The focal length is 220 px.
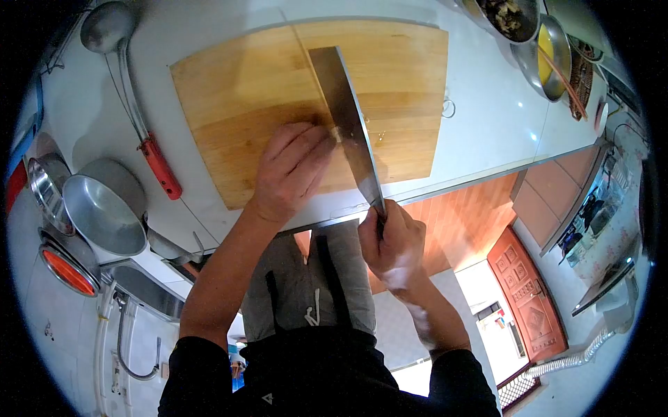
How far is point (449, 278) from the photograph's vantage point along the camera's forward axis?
2204 mm

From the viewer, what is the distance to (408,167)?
318 mm

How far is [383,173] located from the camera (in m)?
0.318

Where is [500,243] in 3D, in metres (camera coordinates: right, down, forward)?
(2.232, 0.456, 2.160)

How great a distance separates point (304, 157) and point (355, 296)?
0.421 m

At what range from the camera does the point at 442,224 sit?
1.778m

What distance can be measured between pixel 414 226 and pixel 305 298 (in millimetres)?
341

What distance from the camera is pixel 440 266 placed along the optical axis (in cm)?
229.2

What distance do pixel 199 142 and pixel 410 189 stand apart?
13.63 inches

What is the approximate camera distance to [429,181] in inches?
14.44

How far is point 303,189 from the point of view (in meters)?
0.222

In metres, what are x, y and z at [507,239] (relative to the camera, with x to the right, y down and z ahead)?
(2.199, 0.378, 1.976)

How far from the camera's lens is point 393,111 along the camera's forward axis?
0.246 m

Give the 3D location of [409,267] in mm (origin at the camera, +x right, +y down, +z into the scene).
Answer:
(95, 71, 240)

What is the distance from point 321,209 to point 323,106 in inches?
7.82

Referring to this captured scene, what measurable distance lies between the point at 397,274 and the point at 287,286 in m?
0.325

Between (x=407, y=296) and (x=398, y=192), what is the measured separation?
182 mm

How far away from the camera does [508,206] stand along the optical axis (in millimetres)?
1694
